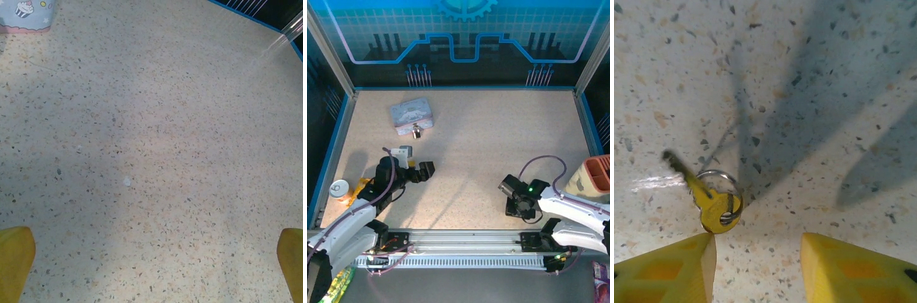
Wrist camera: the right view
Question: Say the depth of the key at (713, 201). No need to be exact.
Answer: 91 mm.

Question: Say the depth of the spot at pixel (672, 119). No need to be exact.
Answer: 83 mm.

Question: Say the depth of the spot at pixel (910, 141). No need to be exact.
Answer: 84 mm.

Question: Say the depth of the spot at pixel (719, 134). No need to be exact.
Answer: 85 mm.

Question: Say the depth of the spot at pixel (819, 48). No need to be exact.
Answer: 75 mm.

